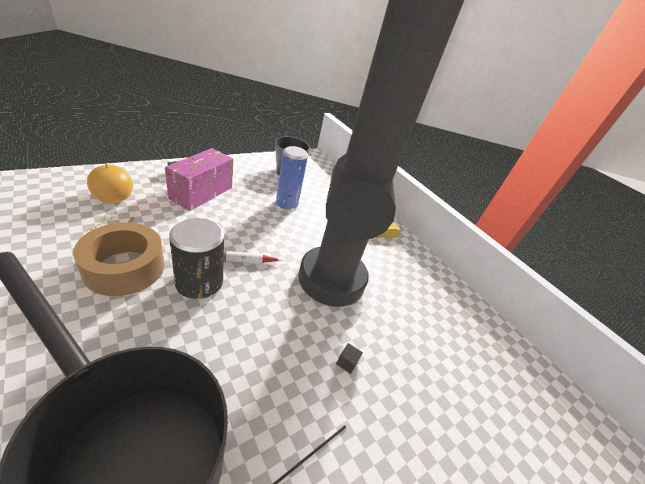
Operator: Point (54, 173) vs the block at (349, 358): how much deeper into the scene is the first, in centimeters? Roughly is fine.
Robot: 21 cm
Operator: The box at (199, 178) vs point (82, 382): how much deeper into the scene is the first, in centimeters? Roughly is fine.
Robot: 32 cm
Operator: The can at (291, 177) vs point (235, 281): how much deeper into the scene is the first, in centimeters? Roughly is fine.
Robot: 13 cm
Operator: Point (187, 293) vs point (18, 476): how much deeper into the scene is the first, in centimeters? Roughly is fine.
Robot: 23 cm
